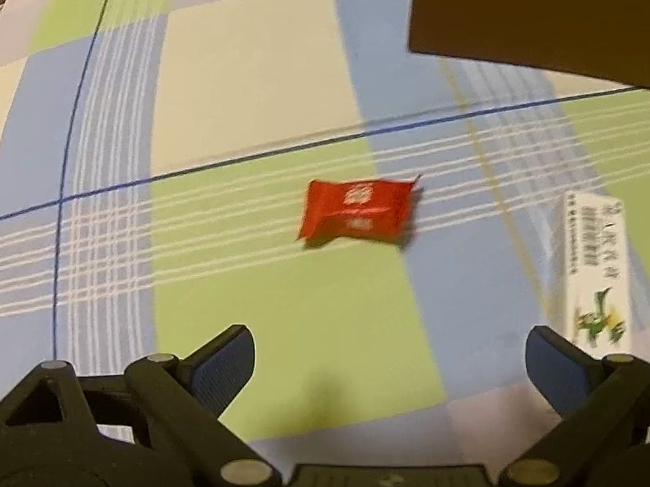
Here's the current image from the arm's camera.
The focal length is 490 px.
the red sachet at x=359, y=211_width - 0.033 m
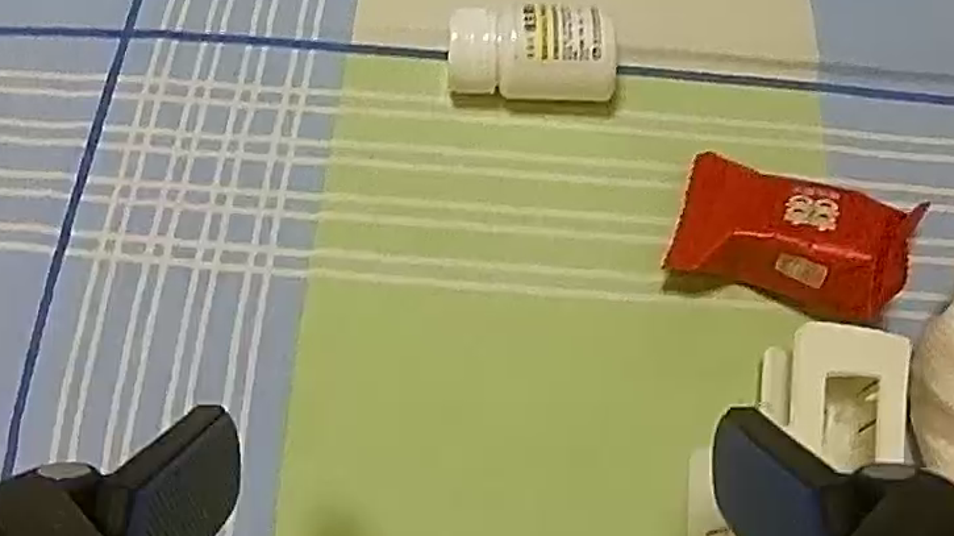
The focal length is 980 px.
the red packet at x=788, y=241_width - 0.032 m
